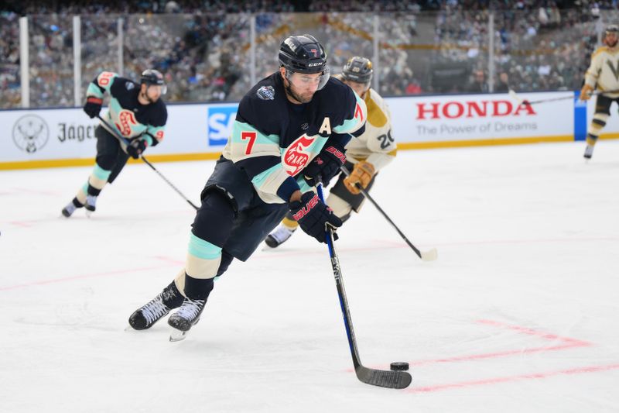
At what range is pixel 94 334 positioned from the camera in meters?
6.45

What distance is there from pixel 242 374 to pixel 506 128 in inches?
690

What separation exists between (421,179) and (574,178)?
4.65 feet

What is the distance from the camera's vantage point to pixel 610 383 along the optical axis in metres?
5.11

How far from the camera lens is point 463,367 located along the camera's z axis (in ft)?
18.0

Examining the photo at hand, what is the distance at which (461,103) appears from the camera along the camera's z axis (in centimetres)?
2239

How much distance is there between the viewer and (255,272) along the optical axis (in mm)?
8749

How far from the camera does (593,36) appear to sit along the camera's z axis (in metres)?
23.9

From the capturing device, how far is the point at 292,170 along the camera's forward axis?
6.05 metres

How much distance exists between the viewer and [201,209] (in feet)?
19.6

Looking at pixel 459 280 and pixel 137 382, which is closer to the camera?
pixel 137 382

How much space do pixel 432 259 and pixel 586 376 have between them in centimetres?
386

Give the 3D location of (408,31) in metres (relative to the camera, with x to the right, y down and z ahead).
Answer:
(1.24, -2.19, 22.52)

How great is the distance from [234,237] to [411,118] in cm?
1580

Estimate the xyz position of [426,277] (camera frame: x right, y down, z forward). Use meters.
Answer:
(0.55, 0.33, 8.40)

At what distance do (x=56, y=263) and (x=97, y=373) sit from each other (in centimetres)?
390

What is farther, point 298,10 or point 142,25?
point 298,10

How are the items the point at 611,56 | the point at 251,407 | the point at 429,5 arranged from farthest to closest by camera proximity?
1. the point at 429,5
2. the point at 611,56
3. the point at 251,407

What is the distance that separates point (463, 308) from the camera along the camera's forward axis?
7125mm

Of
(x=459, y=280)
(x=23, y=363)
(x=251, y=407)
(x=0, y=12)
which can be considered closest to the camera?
(x=251, y=407)

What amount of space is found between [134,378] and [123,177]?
12195mm

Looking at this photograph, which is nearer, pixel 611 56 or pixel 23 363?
pixel 23 363

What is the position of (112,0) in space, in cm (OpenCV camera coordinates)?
(-274, -286, 2504)
